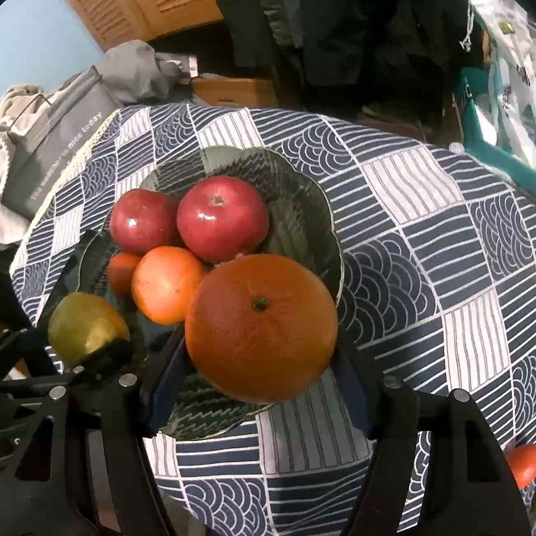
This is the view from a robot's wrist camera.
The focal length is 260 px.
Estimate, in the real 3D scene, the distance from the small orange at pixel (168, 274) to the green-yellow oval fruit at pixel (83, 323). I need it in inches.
Approximately 2.8 inches

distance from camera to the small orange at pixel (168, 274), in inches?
Approximately 6.8 inches

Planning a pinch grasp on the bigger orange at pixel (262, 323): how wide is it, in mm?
Approximately 58 millimeters

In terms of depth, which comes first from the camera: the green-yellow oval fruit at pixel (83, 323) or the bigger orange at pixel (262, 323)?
The bigger orange

